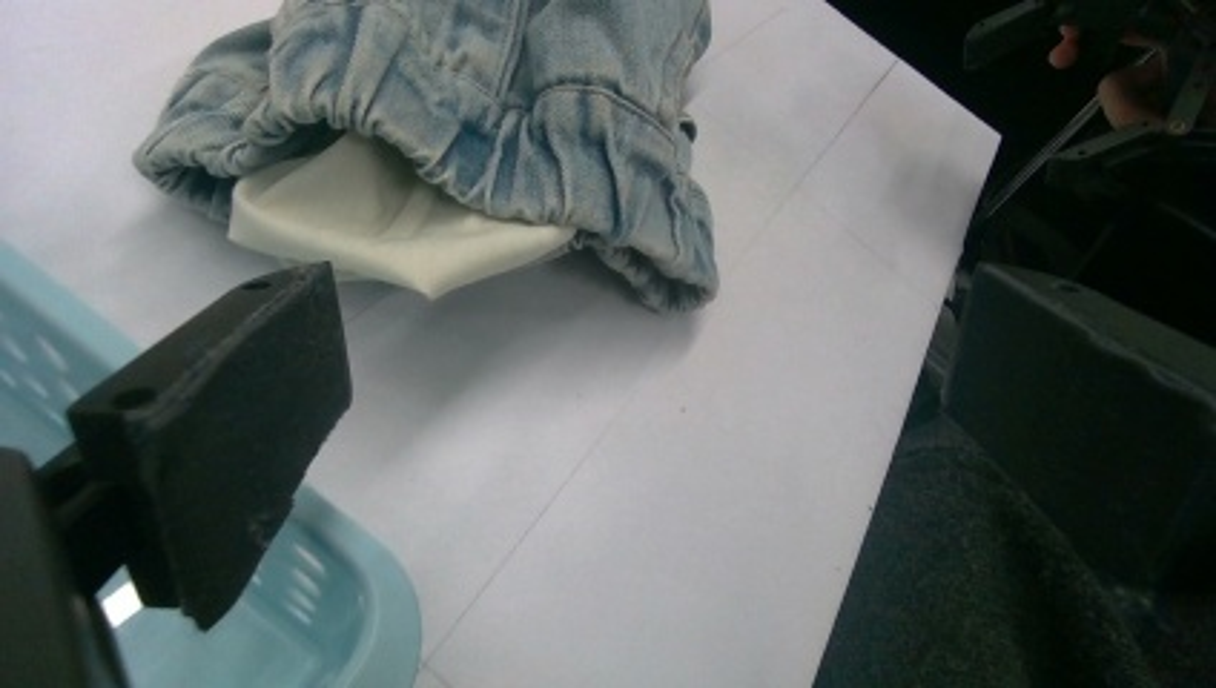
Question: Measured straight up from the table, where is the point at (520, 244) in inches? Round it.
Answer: 2 inches

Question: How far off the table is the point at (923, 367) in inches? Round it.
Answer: 0 inches

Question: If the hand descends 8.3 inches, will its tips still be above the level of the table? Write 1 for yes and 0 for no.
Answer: 0

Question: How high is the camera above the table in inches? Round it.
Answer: 8 inches

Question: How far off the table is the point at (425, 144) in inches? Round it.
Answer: 3 inches

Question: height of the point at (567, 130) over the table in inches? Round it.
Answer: 3 inches

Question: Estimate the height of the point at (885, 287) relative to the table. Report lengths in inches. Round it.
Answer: 0 inches

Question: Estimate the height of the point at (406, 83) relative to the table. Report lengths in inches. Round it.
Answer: 3 inches

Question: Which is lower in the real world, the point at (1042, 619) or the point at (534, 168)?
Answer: the point at (1042, 619)

